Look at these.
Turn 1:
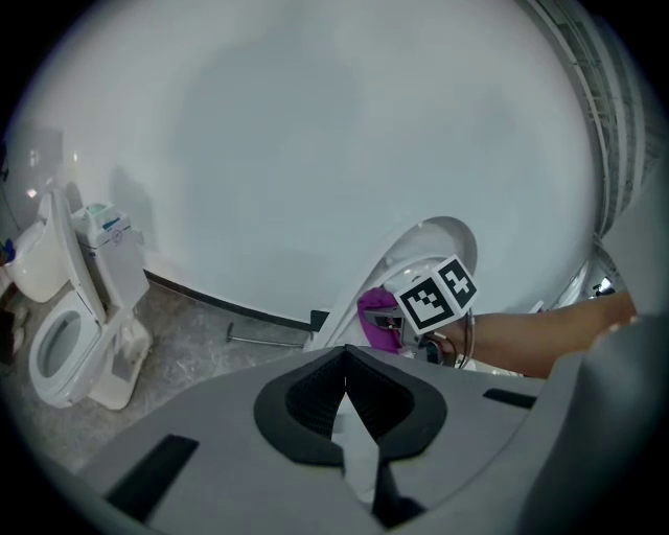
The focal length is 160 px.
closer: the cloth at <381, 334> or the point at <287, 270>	the cloth at <381, 334>
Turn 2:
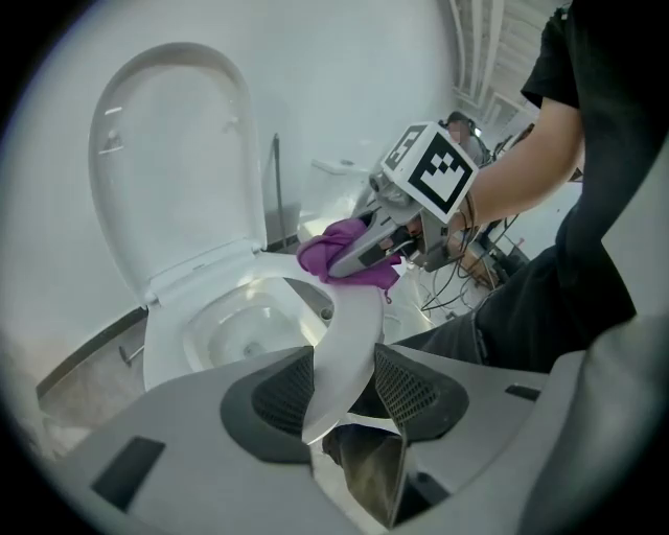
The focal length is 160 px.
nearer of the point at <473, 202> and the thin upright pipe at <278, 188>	the point at <473, 202>
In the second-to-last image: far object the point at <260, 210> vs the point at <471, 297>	the point at <260, 210>
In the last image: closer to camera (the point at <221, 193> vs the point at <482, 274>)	the point at <221, 193>
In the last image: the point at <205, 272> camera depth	36.6 centimetres
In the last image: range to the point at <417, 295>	139.0 centimetres
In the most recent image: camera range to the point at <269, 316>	54.8 centimetres
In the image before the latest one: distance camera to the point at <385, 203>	59.4 centimetres
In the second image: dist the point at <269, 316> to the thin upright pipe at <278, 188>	67.2 centimetres
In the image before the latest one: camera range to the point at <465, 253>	39.3 centimetres
